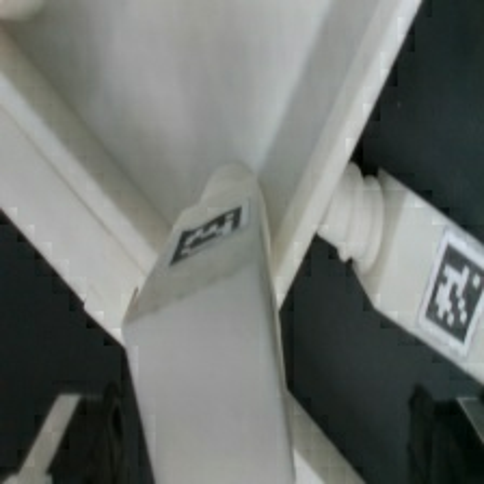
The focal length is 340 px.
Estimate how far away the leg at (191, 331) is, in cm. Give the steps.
Actual size ~ 3.3 cm
Edge pixels: (124, 339), (276, 322)
Size in the image = sqrt((276 - 124)**2 + (339 - 322)**2) = 153 px
Depth = focal length * actual size / size in the image = 340 * 3.3 / 153 = 7.3 cm
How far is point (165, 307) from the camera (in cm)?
7.1
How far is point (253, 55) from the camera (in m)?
0.15
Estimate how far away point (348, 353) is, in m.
0.18
